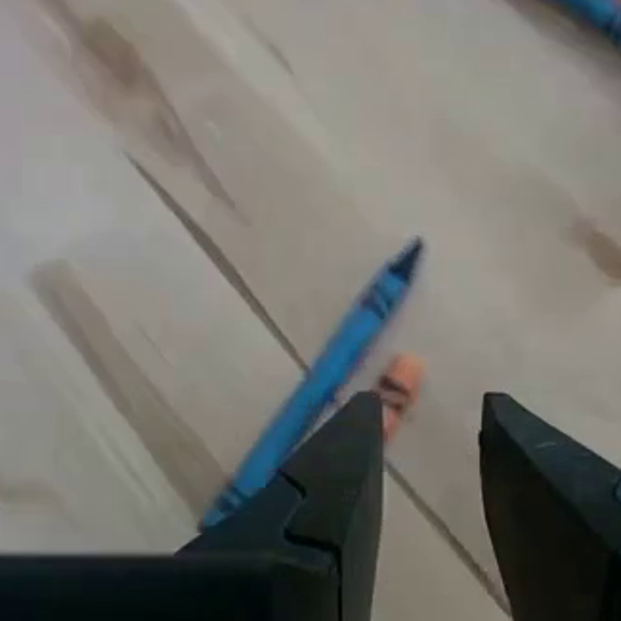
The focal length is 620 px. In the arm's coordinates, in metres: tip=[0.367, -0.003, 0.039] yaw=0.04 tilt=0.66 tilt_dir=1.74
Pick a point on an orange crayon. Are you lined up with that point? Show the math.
Orange crayon: at (398, 383)
Spot straight below the gripper: (447, 452)
Gap right in the picture ≈ -0.011 m
Gap up in the picture ≈ 0.017 m
Picture right, in the arm's axes = (cos(yaw), sin(yaw)) = (cos(0.04), sin(0.04)) = (0.999, 0.040)
Picture up, in the arm's axes = (-sin(yaw), cos(yaw)) = (-0.040, 0.999)
Move = gap right * picture right + gap up * picture up = -0.011 * (0.999, 0.040) + 0.017 * (-0.040, 0.999) = (-0.012, 0.017) m
Goal = tip + move = (0.367, -0.003) + (-0.012, 0.017) = (0.355, 0.014) m
Distance to move = sqrt((-0.012)^2 + 0.017^2) = 0.021 m
Lined up (within 0.02 m)? 0.021 >= 0.02, so no
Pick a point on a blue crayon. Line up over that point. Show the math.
Blue crayon: at (335, 365)
Spot straight below the gripper: (447, 452)
Gap right in the picture ≈ -0.027 m
Gap up in the picture ≈ 0.021 m
Picture right, in the arm's axes = (cos(yaw), sin(yaw)) = (cos(0.04), sin(0.04)) = (0.999, 0.040)
Picture up, in the arm's axes = (-sin(yaw), cos(yaw)) = (-0.040, 0.999)
Move = gap right * picture right + gap up * picture up = -0.027 * (0.999, 0.040) + 0.021 * (-0.040, 0.999) = (-0.028, 0.020) m
Goal = tip + move = (0.367, -0.003) + (-0.028, 0.020) = (0.339, 0.017) m
Distance to move = sqrt((-0.028)^2 + 0.020^2) = 0.034 m
Lined up to begin with (within 0.02 m)? 0.034 >= 0.02, so no
